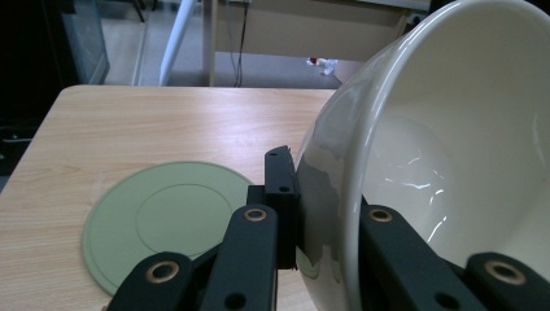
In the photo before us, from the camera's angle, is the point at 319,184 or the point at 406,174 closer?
the point at 319,184

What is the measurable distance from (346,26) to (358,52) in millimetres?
203

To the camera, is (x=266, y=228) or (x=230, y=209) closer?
(x=266, y=228)

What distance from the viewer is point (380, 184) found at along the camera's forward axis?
151 millimetres

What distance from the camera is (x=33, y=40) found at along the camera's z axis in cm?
98.2

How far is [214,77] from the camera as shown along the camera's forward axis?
65.55 inches

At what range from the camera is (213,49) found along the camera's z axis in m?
1.55

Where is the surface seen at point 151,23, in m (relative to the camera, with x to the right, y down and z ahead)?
(-1.240, -1.320, 2.798)

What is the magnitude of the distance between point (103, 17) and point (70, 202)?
3.21 metres

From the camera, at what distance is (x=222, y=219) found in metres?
0.26

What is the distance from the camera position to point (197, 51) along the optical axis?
2.28 meters

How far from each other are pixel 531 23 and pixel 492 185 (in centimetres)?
9.5

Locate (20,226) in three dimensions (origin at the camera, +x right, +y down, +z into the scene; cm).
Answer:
(-20.7, 5.7, 22.6)

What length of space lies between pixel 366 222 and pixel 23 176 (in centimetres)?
32.7

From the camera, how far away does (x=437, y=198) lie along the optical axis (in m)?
0.16

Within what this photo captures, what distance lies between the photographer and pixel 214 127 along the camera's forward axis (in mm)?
383

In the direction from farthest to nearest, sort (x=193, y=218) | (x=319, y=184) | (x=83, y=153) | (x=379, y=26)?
(x=379, y=26) > (x=83, y=153) > (x=193, y=218) > (x=319, y=184)

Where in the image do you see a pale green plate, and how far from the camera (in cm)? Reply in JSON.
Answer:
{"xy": [162, 224], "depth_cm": 24.3}
